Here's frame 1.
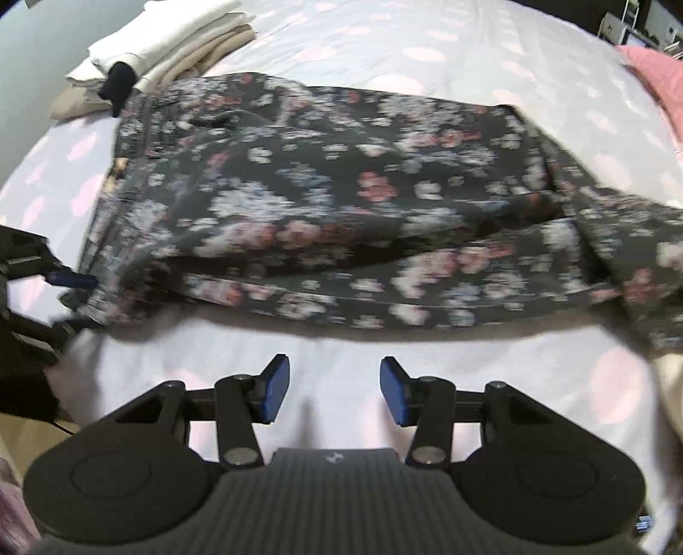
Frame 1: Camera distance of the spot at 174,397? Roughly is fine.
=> 79 mm.
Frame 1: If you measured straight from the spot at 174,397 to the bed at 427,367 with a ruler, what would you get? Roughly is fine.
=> 159 mm.
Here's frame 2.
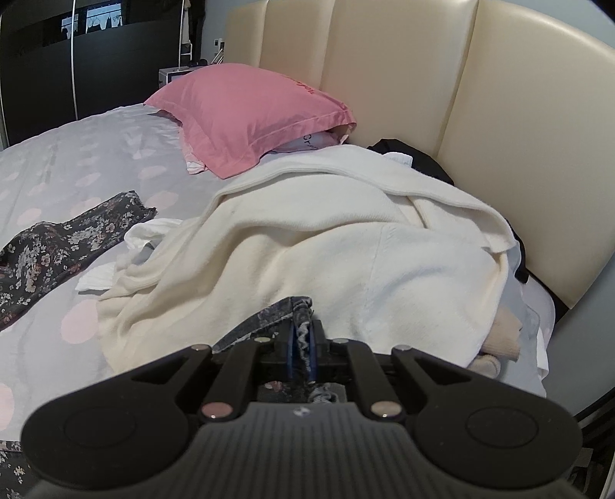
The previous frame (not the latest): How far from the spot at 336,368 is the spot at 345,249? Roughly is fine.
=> 79 mm.
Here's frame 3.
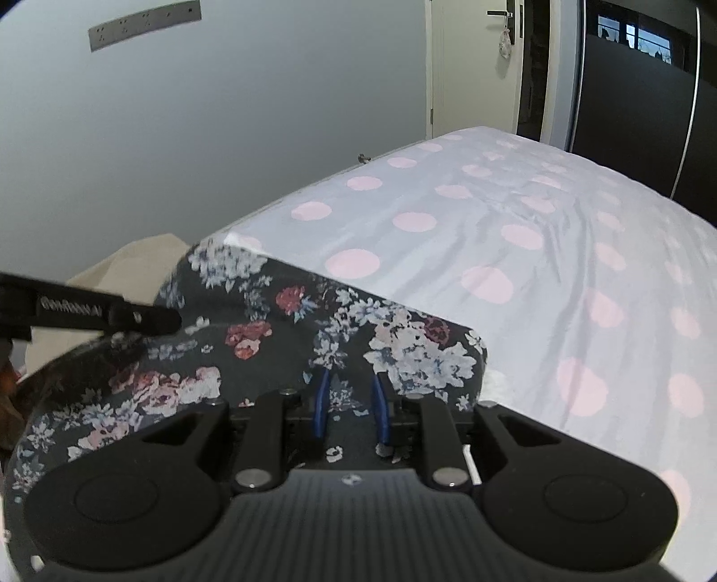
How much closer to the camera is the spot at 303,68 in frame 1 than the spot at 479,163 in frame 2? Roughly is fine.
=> 122 mm.
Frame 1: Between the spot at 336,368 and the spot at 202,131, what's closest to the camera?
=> The spot at 336,368.
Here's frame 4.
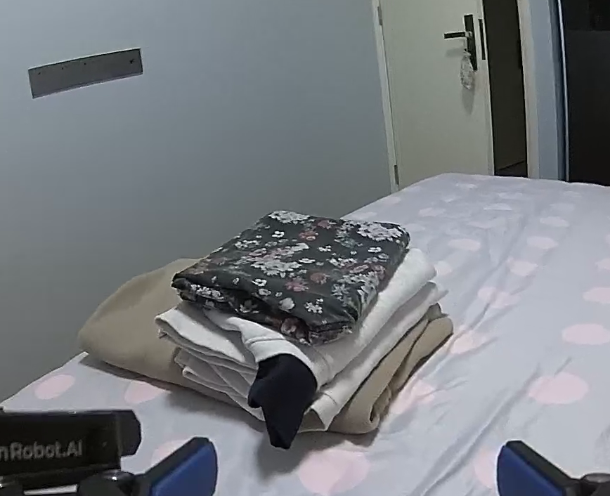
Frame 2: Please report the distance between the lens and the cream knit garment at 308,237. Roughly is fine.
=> 186 mm.
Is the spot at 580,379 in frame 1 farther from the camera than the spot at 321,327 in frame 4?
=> No.
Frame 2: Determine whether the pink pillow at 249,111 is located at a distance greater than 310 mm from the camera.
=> Yes.
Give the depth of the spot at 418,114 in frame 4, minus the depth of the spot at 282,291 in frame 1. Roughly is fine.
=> 2175 mm.
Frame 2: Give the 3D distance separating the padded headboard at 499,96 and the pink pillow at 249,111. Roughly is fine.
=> 591 mm.
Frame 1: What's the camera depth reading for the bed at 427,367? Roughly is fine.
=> 197 mm.
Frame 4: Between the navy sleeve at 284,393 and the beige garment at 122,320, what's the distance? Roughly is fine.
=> 386 mm.
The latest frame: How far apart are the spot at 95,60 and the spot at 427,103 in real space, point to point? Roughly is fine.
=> 1451 mm.
